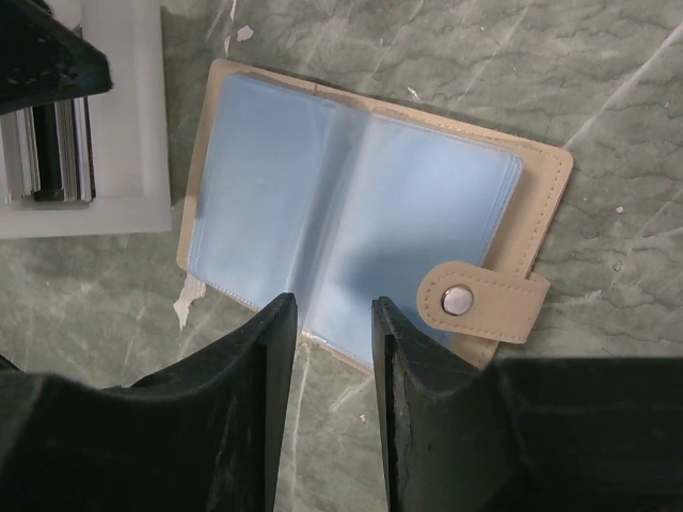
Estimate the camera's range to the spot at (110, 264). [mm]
roughly 248 mm
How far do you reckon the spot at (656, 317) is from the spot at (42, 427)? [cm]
roughly 15.6 cm
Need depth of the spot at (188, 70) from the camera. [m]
roughly 0.203 m
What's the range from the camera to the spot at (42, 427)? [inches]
roughly 1.4 in
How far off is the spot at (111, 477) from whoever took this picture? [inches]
roughly 1.8 in
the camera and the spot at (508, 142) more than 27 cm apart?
no
